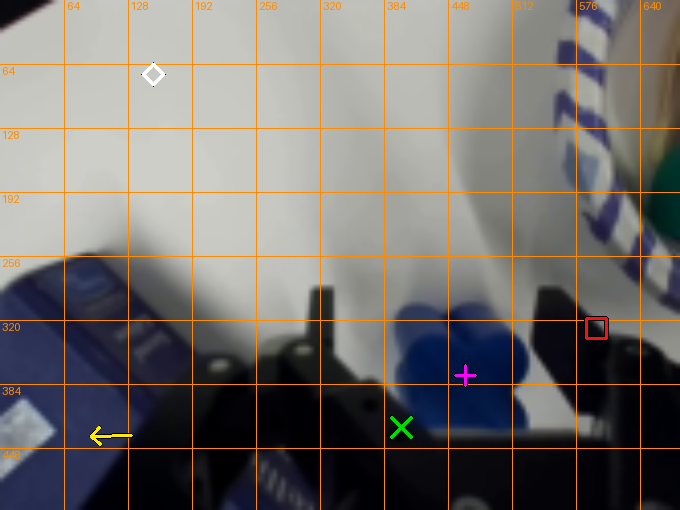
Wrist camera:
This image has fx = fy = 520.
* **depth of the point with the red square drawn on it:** 13 centimetres.
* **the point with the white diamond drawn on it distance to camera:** 18 centimetres.
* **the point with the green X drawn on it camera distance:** 9 centimetres.
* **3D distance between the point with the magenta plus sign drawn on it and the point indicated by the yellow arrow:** 11 centimetres.
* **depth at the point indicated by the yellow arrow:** 15 centimetres.
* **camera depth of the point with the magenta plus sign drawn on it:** 16 centimetres.
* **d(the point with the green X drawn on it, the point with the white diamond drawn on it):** 15 centimetres.
